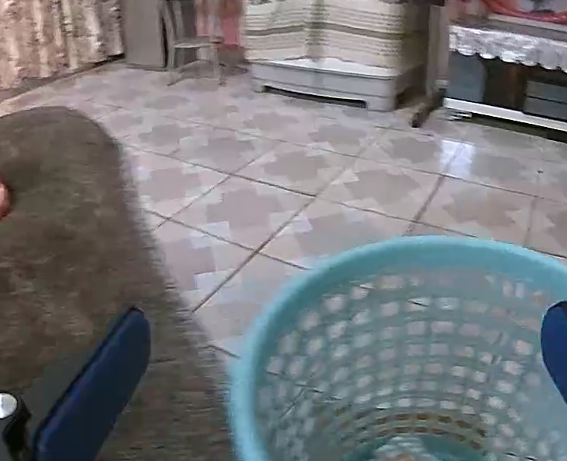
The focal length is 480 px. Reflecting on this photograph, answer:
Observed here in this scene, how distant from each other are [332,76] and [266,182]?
29.54 inches

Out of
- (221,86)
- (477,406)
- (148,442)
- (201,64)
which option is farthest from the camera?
(201,64)

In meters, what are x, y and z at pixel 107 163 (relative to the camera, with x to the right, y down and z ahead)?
(-0.192, -0.067, 0.493)

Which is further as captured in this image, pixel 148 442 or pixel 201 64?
pixel 201 64

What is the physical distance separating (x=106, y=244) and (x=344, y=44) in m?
1.75

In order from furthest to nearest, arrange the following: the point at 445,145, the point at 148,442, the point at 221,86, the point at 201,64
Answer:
1. the point at 201,64
2. the point at 221,86
3. the point at 445,145
4. the point at 148,442

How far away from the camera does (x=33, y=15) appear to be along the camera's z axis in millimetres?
2316

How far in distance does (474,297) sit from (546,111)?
1.65 meters

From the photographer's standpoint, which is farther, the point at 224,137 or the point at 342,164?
the point at 224,137

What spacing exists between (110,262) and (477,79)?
5.876ft

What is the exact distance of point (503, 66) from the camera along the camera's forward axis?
1.66 metres

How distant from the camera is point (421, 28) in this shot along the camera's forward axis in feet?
6.12

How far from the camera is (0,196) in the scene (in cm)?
36.7

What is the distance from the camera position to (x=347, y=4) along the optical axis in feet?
5.79

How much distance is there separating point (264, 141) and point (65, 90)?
1.45 meters

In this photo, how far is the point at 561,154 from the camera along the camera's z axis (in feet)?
5.15

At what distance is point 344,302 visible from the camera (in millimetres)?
328

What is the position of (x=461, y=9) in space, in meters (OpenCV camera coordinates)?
(0.764, -0.950, 1.821)

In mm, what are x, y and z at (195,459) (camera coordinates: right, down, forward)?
(-43, 106, 202)

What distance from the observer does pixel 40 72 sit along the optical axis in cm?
251.2

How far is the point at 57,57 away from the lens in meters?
2.57

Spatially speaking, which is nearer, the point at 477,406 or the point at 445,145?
the point at 477,406

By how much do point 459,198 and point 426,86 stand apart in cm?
93.6
